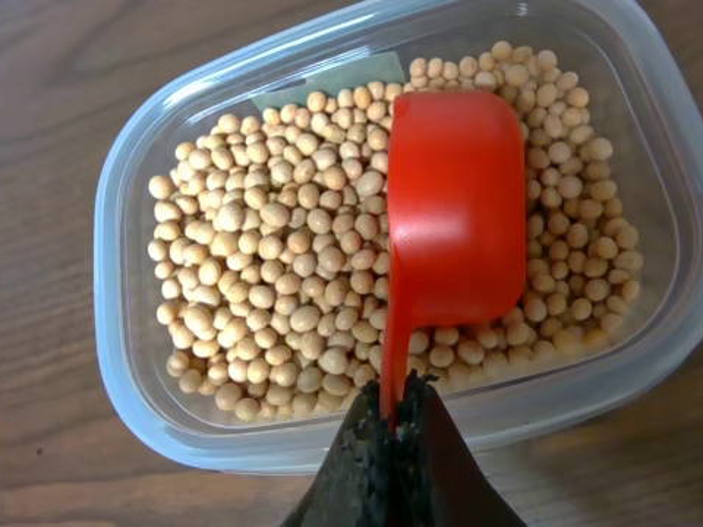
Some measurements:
Tell me how far into the scene the spot at pixel (423,68) sits, measured from the camera.
=> 14.4cm
Is the spot at pixel (255,376) more distant from the camera than 20cm?
=> no
what depth is the spot at pixel (251,40) at
=> 24.5cm
What's the distance from my viewpoint to the spot at pixel (551,145)?
=> 13.4cm
Could you tell me how far apart the spot at pixel (551,145) and the spot at pixel (557,242) really are?
=> 2.8cm
how far apart the spot at pixel (255,376) and the spot at pixel (251,40)
=> 18.6cm
